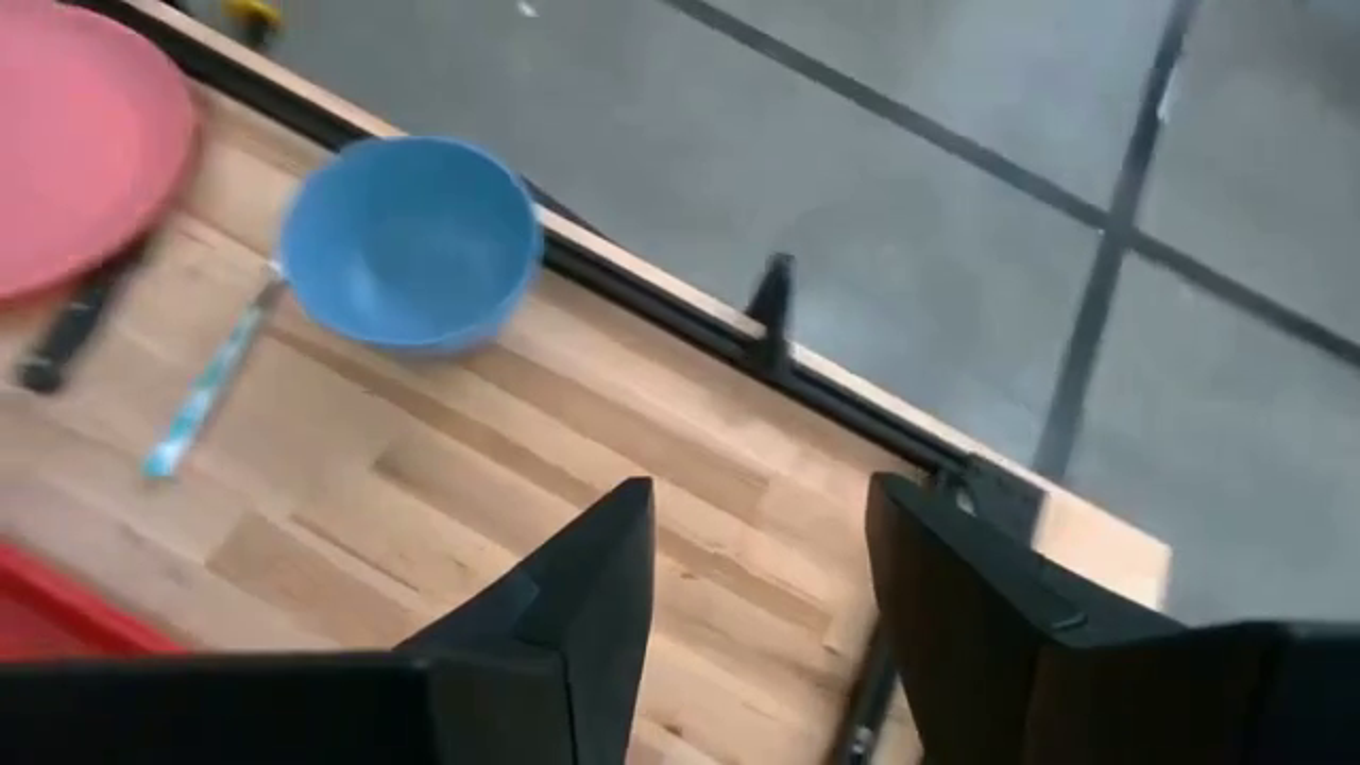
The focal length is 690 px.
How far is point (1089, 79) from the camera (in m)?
2.02
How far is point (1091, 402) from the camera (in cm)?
158.3
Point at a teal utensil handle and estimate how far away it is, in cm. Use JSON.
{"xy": [162, 460], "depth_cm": 40.1}
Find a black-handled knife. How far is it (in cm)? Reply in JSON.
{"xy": [39, 372], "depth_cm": 41.1}
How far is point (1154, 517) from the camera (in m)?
1.50
